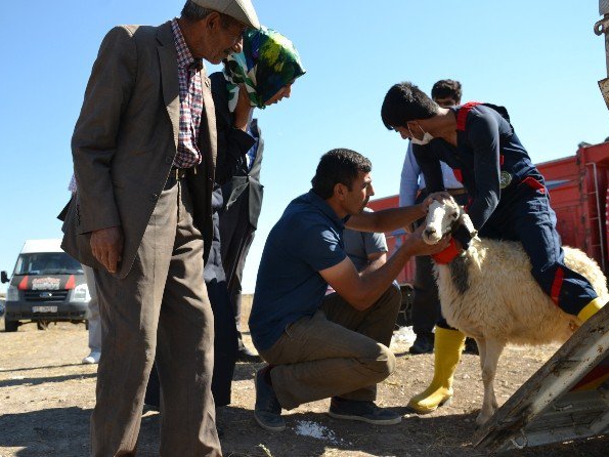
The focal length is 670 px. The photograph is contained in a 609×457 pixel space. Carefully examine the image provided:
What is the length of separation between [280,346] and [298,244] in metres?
0.57

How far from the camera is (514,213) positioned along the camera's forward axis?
12.9 feet

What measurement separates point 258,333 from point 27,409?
1689 mm

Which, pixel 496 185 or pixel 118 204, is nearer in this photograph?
pixel 118 204

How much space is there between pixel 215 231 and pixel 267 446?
117 cm

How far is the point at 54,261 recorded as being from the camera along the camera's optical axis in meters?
16.7

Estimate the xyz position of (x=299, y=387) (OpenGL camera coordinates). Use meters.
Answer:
(-0.03, -0.87, -3.64)

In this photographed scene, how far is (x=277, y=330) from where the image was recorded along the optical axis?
368cm

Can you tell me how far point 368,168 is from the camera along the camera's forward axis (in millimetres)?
3920

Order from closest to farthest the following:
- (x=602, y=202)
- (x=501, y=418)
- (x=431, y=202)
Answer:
(x=501, y=418), (x=431, y=202), (x=602, y=202)

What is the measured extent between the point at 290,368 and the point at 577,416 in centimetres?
152

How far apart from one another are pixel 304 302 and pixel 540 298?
1.35 meters

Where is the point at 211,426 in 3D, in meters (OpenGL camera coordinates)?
(-0.38, -0.82, -2.77)

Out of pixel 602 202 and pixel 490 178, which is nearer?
pixel 490 178

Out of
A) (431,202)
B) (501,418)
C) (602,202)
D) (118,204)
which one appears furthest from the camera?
(602,202)

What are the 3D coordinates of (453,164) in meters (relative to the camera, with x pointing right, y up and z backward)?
(0.93, 0.40, -4.15)

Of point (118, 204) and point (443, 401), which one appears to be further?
point (443, 401)

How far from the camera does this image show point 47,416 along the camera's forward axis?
4.04 meters

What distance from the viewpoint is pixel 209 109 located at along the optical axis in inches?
112

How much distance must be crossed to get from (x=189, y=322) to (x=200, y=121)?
0.83 meters

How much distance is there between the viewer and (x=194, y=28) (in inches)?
104

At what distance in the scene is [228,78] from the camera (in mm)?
3578

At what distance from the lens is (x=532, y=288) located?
12.5 feet
